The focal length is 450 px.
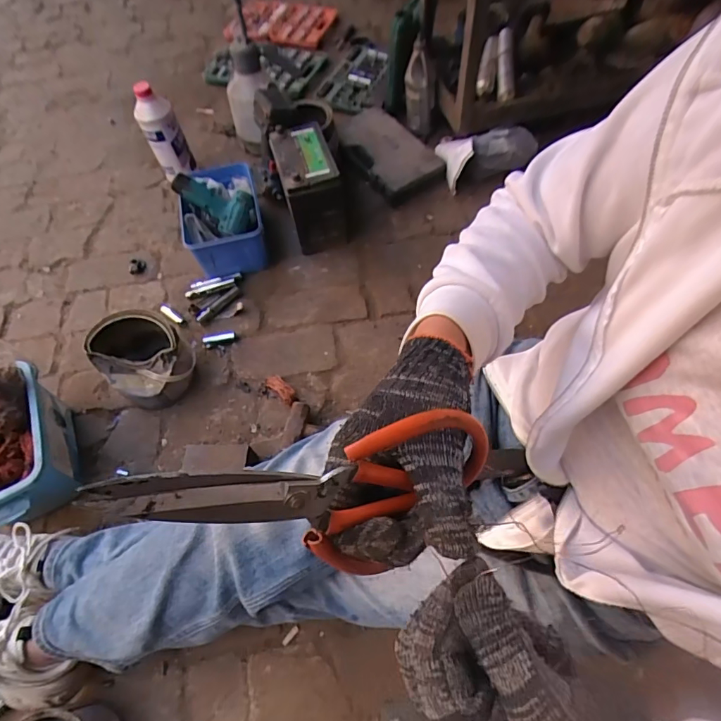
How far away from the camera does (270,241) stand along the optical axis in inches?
45.96

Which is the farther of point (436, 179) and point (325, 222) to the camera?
point (436, 179)

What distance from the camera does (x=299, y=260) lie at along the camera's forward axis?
1.05 metres

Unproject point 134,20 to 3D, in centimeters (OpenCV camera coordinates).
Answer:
(-60.6, -91.0, 120.8)

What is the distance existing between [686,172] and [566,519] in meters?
0.28

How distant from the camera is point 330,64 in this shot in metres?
1.34

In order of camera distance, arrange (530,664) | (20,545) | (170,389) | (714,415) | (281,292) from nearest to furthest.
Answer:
(530,664), (714,415), (20,545), (170,389), (281,292)

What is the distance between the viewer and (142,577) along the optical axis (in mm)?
565

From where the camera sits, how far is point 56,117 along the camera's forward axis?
119.3cm

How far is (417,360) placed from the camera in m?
0.27

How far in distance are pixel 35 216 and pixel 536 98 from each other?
129.0 centimetres

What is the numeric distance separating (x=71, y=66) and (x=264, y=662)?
1.53m

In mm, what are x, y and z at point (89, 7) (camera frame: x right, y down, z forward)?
(-756, -986, 1259)

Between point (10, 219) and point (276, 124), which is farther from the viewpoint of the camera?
point (10, 219)

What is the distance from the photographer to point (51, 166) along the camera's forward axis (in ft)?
3.74

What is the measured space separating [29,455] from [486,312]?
0.78 meters

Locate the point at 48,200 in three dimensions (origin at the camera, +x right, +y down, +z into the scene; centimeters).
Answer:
(-76.5, -39.3, 110.7)

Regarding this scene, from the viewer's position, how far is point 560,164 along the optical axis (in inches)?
13.72

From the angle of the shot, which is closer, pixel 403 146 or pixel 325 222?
pixel 325 222

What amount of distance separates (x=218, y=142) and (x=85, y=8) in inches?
23.53

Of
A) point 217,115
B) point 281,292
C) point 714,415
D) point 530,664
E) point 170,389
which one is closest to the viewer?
point 530,664

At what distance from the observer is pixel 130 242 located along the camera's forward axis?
107.7 cm

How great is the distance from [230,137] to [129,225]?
330mm
